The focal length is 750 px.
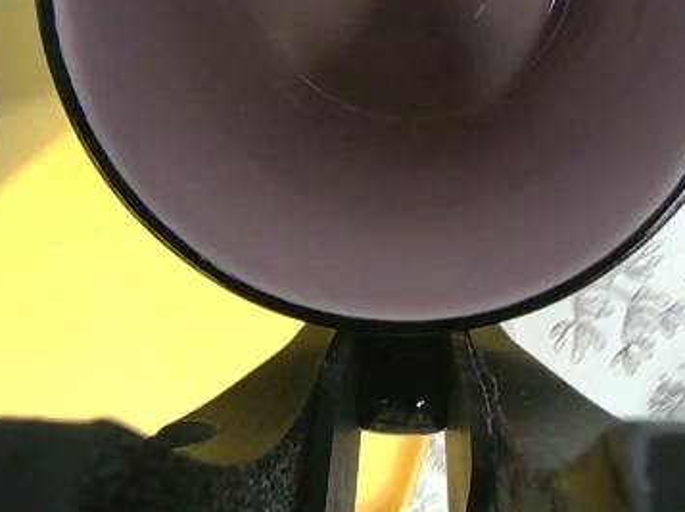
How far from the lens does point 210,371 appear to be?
28.2 cm

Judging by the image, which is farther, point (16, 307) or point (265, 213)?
point (16, 307)

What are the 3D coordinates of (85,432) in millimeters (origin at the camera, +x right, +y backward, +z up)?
(-11, -35, -8)

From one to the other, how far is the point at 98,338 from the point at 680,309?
0.215 meters

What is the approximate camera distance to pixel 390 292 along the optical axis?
0.104 m

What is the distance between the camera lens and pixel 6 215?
262 millimetres

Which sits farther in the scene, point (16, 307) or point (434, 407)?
point (16, 307)

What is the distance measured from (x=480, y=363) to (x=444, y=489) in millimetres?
222

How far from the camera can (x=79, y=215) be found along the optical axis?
0.860 ft

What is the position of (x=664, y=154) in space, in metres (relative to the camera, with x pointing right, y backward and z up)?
(0.043, -0.097, 0.014)

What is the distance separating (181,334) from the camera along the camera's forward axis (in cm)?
27.7

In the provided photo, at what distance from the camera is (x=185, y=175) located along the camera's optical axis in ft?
0.347

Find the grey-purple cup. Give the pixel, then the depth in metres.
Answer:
(401, 23), 0.158 metres

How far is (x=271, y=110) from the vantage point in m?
0.137

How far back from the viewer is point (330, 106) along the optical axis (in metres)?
0.157

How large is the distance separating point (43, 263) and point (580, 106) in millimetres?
206

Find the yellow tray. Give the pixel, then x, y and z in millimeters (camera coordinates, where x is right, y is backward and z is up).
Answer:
(75, 311), at (-93, -274, -19)

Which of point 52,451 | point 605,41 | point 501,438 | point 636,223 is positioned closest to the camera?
point 52,451

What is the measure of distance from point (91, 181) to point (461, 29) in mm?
150
